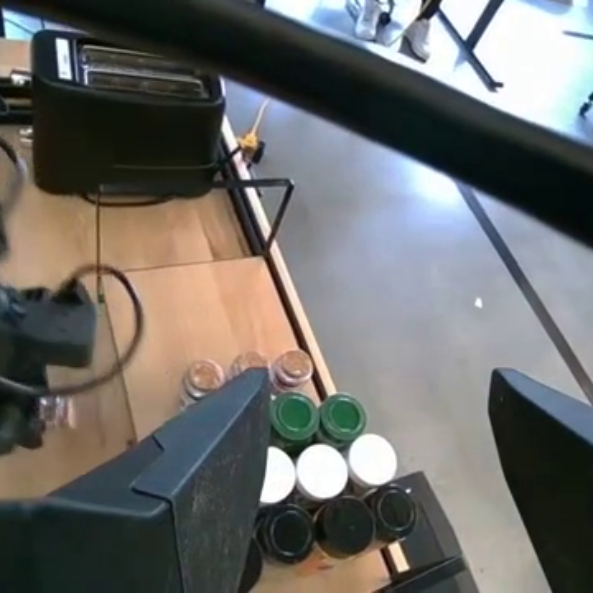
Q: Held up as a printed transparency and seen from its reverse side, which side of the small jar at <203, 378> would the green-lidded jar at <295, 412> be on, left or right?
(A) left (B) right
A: A
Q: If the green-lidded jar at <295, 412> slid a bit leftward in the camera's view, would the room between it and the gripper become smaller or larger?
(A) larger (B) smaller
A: A
